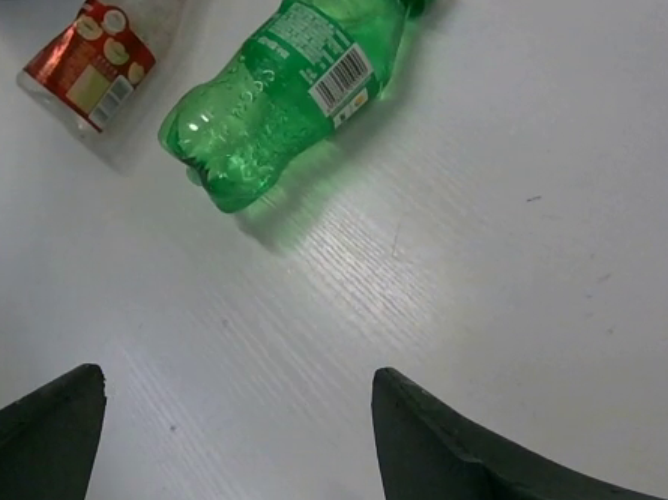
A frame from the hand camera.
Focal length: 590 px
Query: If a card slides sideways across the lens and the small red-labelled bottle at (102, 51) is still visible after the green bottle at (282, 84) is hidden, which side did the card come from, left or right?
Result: right
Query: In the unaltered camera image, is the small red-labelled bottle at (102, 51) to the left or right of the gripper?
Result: left
